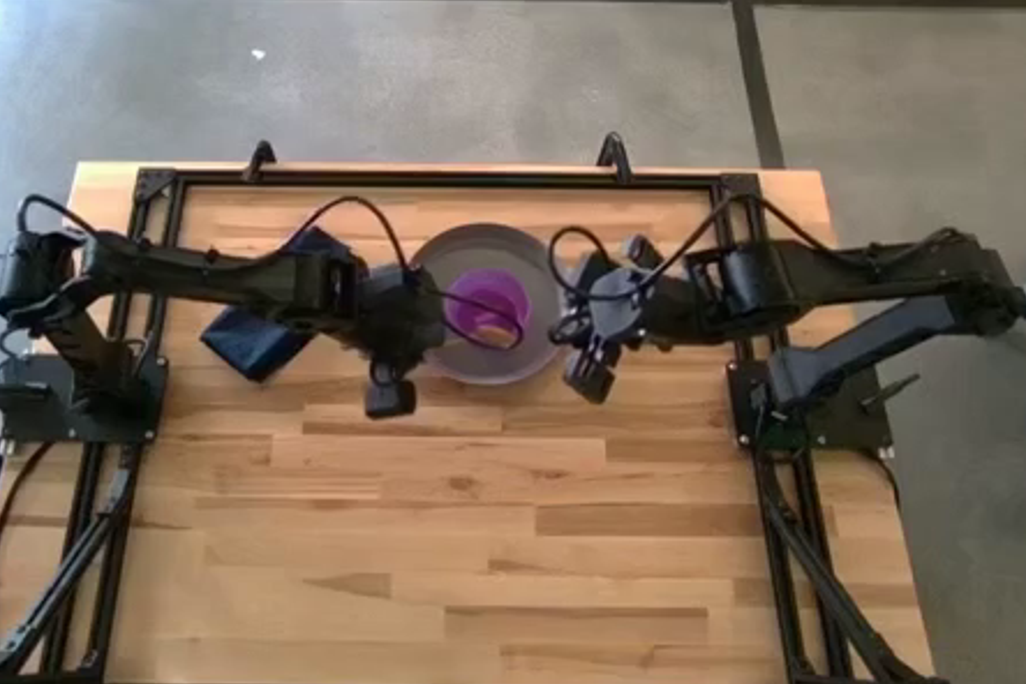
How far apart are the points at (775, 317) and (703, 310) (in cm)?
5.6
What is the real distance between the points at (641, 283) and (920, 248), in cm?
25.0
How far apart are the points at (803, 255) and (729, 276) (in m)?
0.06
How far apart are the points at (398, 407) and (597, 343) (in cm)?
23.7
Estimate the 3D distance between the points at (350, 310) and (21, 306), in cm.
30.1
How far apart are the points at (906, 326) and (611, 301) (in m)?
0.36
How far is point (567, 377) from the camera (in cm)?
72.1
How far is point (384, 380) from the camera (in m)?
0.85
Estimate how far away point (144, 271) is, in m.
0.67
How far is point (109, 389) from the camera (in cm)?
89.3
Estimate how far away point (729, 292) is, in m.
0.63
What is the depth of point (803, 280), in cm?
61.1
